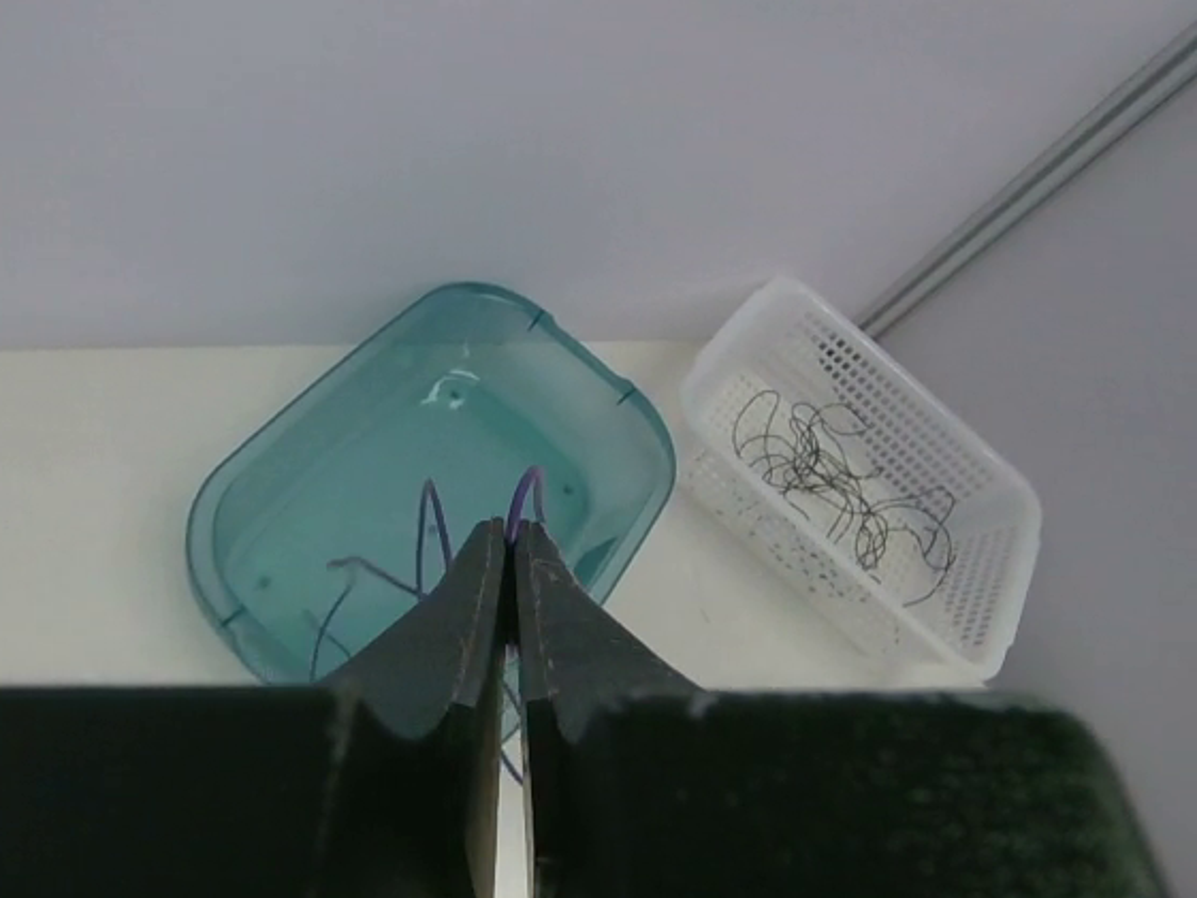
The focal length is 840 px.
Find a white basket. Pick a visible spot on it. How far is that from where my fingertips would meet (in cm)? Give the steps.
Where the fingertips would meet: at (510, 540), depth ≈ 14.9 cm
White basket: at (944, 596), depth ≈ 79.7 cm
Ahead = object depth − fingertip depth = 79.7 − 14.9 = 64.8 cm
Right of the fingertips ≈ 40.9 cm
Down from the fingertips ≈ 12.8 cm
Total distance = √(ahead² + right² + down²) = √(64.8² + 40.9² + 12.8²) = 77.7 cm
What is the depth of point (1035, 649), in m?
0.835
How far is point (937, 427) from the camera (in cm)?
83.3
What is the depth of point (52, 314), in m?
0.583
